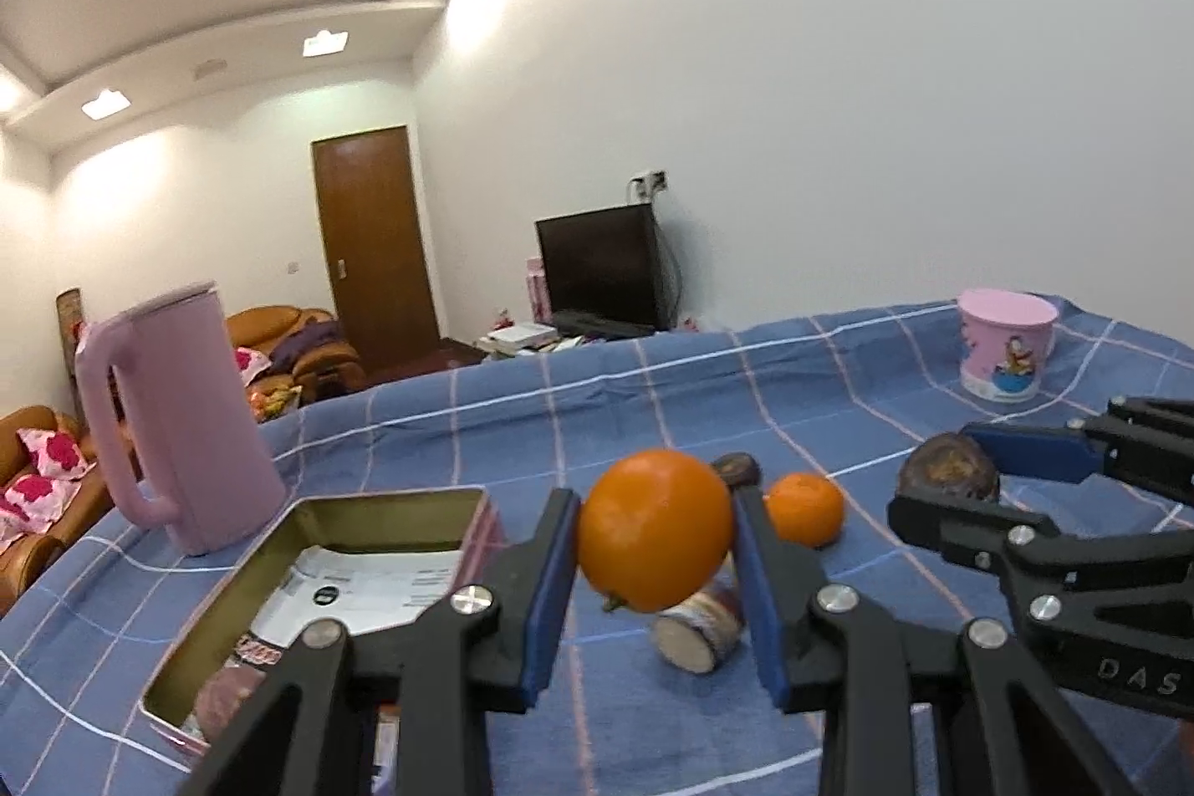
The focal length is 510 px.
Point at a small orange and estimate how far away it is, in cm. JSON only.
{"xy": [657, 521], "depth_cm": 10.3}
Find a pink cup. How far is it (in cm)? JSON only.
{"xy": [1005, 329], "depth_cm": 36.4}
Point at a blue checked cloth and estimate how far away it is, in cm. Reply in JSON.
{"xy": [643, 774], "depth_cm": 14.5}
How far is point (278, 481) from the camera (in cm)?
37.7
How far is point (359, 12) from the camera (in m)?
2.477
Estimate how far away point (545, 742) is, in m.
0.162
